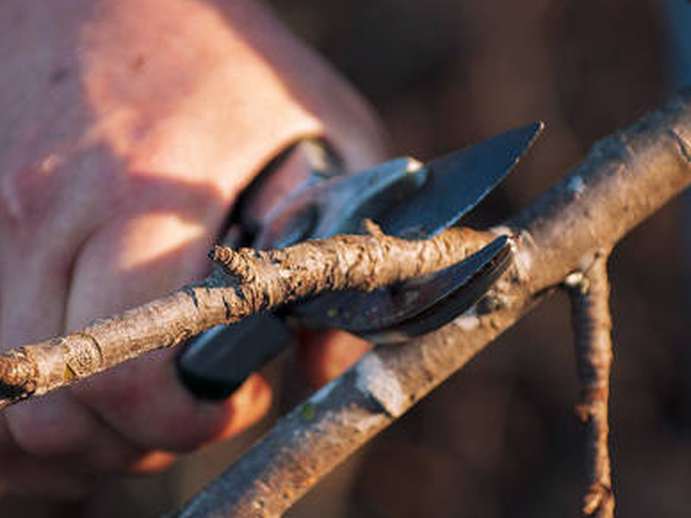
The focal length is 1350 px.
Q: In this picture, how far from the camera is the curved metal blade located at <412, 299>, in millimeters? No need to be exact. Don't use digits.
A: Two hundred eighty-six millimetres.
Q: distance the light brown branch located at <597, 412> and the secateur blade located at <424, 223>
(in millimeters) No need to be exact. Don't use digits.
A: Sixty millimetres.
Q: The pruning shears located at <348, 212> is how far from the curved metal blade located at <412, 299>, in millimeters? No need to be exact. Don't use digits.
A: Thirty millimetres.
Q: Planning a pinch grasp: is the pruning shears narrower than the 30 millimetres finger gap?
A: Nope.
